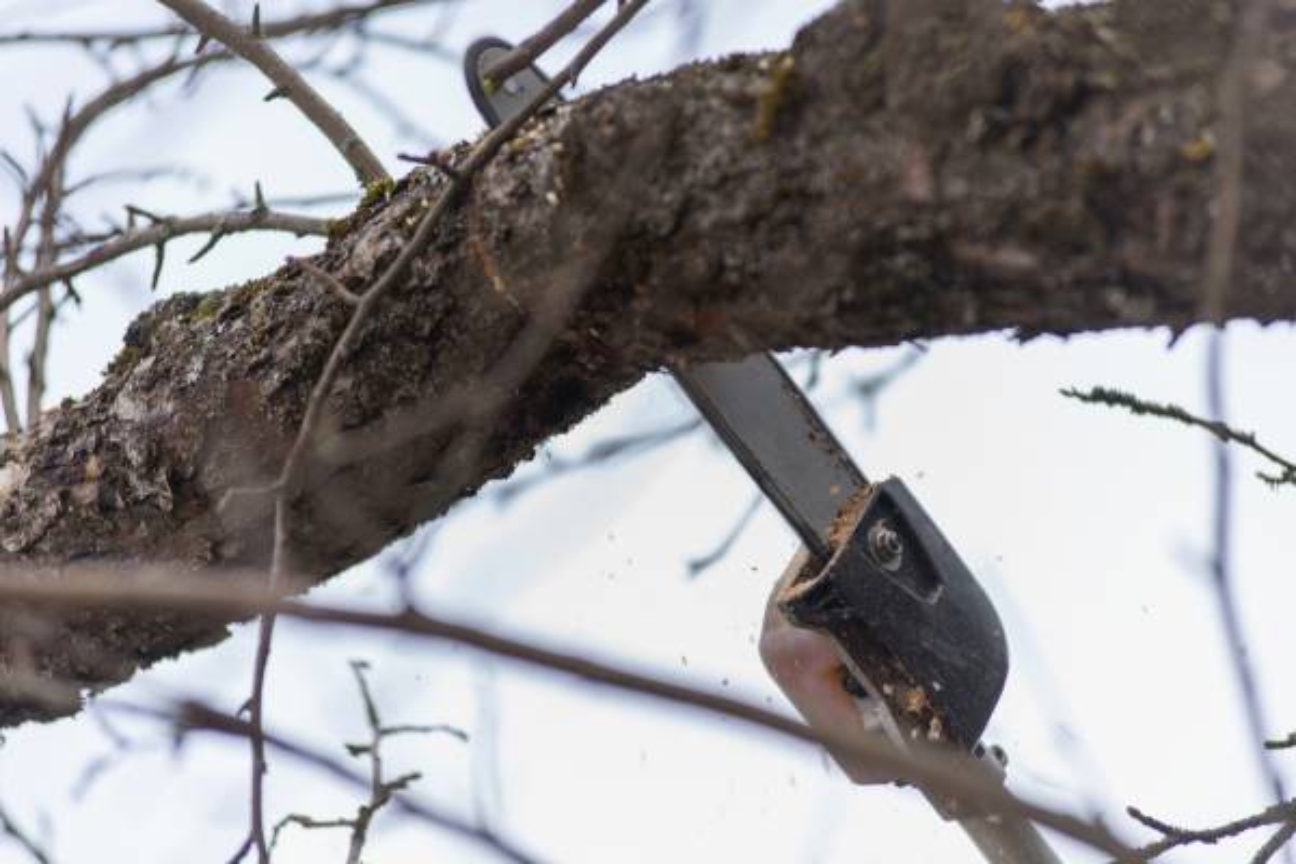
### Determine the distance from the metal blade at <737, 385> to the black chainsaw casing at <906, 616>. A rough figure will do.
About 127 mm, straight-line.

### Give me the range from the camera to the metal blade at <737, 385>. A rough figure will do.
1081 mm or so.

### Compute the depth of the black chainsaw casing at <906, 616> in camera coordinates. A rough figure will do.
Estimated at 1059 mm.

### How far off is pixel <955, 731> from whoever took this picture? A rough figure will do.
Maybe 1064 mm.

